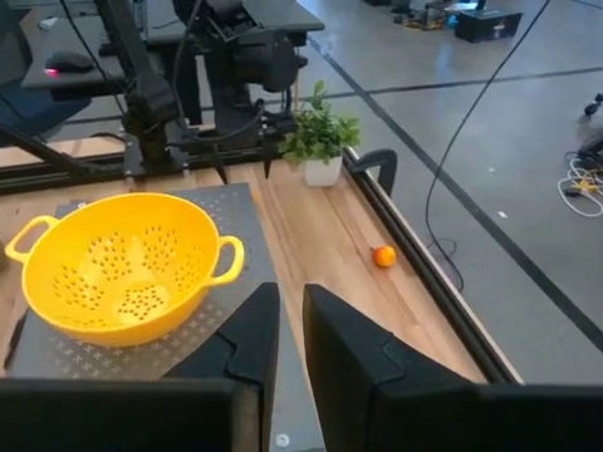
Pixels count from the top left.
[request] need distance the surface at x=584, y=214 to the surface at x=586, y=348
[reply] About 86.9 cm.
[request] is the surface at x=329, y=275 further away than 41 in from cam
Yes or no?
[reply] no
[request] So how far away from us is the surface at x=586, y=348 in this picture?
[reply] Estimated at 155.9 cm.
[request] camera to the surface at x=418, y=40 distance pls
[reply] 412.9 cm or so.
